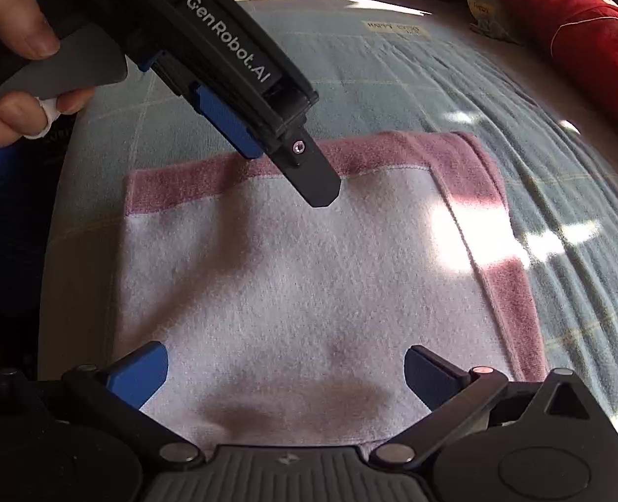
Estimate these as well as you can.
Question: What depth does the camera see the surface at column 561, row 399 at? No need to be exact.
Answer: 7 centimeters.

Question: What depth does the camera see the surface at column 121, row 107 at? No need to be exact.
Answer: 29 centimeters.

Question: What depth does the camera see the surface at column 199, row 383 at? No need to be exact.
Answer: 17 centimeters.

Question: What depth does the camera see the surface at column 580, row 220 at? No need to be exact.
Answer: 28 centimeters.

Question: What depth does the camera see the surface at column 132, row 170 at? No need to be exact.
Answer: 24 centimeters.

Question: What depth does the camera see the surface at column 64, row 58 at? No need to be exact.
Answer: 11 centimeters.

